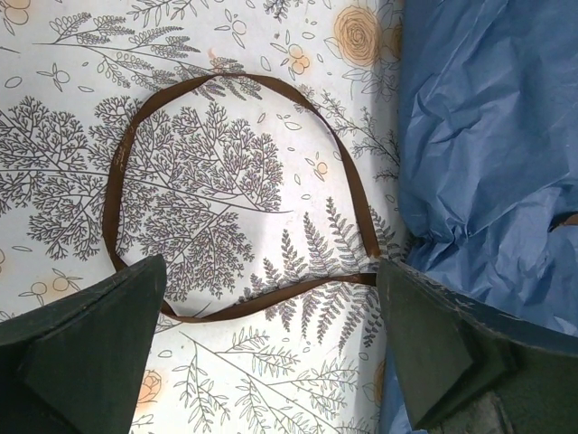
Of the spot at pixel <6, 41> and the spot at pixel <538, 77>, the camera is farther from the spot at pixel <538, 77>.
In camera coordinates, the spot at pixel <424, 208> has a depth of 241 millimetres.
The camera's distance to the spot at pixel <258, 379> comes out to 226 millimetres.
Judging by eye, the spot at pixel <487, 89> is 233 millimetres from the camera.
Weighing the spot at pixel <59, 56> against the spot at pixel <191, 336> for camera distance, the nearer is the spot at pixel <59, 56>.
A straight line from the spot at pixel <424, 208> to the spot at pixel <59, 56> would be 212 millimetres long.
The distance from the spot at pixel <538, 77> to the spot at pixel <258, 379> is 238 millimetres.
